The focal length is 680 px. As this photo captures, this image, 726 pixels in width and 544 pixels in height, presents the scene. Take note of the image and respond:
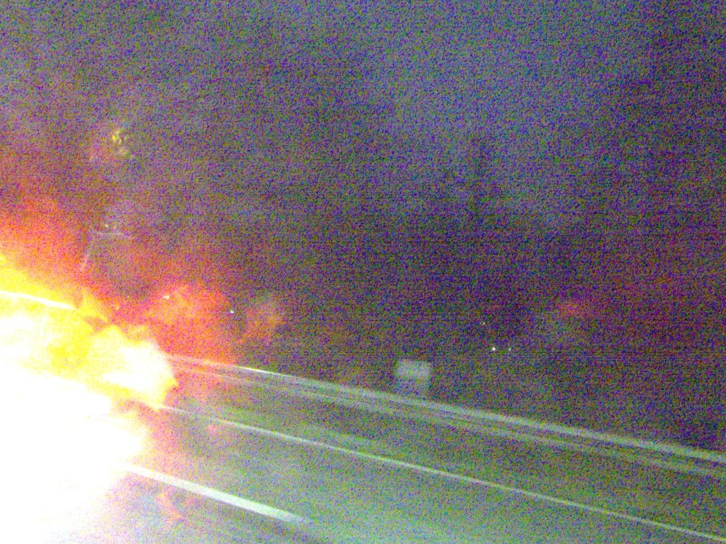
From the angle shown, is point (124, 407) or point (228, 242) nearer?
point (124, 407)

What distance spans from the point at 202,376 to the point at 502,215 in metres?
37.6

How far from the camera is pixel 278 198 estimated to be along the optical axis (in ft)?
55.1

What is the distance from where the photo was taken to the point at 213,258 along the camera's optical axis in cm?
1738

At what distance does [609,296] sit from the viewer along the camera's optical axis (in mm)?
47300

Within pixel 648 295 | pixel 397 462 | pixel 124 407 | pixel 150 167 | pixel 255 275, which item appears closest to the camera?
pixel 124 407

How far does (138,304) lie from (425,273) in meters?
8.55

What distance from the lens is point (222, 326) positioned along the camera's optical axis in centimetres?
1690

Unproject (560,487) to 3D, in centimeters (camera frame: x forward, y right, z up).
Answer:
(838, 250, -263)

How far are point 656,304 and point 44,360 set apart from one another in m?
32.9

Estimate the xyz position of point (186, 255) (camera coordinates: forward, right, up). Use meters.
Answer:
(20.59, -5.28, 0.44)

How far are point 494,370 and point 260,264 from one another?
6.14 metres

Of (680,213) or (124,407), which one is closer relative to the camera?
(124,407)

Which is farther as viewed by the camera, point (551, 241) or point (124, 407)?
point (551, 241)

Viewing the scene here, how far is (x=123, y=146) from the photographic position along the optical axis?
64.3 feet

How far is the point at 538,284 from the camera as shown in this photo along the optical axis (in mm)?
45829

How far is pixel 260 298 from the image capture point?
16.7 m

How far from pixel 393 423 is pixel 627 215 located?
4.91m

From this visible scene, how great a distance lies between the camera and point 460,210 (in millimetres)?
46763

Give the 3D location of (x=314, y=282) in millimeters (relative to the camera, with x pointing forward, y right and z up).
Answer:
(17262, -1213, -255)

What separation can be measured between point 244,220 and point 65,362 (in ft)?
43.1

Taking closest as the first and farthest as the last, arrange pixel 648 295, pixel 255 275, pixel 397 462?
pixel 397 462
pixel 255 275
pixel 648 295

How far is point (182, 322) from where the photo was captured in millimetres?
18009
